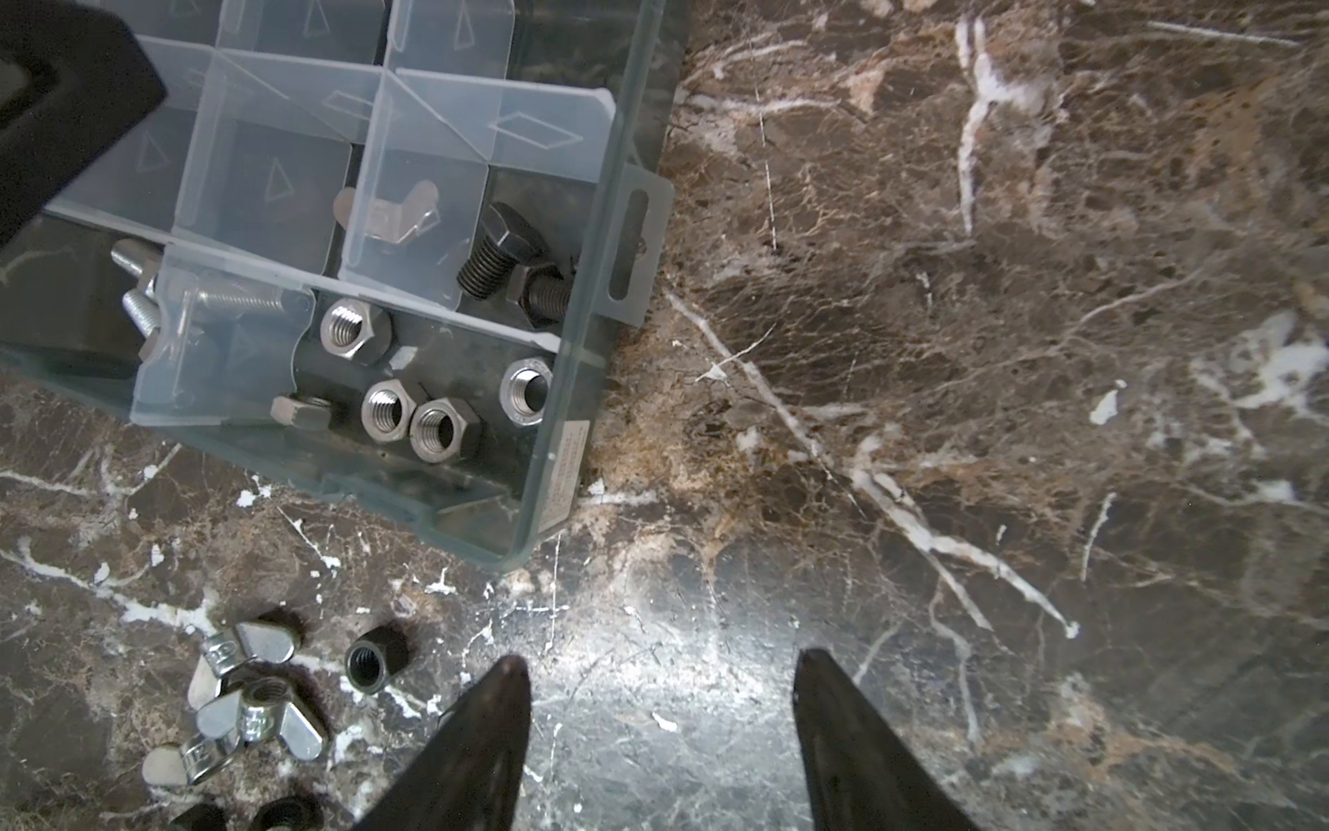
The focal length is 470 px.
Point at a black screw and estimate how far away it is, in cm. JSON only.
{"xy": [514, 244], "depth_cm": 17.3}
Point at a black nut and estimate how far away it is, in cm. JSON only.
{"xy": [376, 656], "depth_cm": 19.9}
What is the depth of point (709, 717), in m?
0.173
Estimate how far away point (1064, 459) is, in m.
0.151
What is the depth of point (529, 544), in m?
0.140
